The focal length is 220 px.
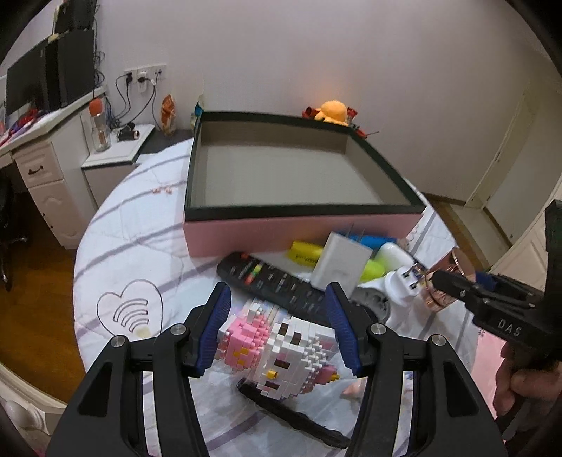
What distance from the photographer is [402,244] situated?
26.2cm

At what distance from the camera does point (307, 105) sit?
43.13 inches

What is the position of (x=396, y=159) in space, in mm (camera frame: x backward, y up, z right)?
(-1492, 585, 977)

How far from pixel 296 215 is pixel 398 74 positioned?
4.829ft

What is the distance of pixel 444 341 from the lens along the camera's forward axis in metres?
0.057

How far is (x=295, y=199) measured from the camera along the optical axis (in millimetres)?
275

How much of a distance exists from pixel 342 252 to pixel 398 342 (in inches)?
4.78

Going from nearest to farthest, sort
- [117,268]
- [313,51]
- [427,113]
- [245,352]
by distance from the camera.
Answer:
[245,352] < [117,268] < [313,51] < [427,113]

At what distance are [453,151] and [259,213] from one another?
2329mm

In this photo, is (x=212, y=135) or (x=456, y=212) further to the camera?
(x=456, y=212)

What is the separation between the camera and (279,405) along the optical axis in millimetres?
109

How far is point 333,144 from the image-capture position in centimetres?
39.7

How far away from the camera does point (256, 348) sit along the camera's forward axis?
85 millimetres

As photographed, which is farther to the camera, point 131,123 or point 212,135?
point 131,123

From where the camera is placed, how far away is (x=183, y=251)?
196 millimetres

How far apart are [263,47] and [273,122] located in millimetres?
870

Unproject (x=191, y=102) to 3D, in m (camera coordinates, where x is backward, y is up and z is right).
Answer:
(-0.956, 0.692, -0.452)

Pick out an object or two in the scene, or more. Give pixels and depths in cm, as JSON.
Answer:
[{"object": "remote", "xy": [277, 285], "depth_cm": 18.1}]
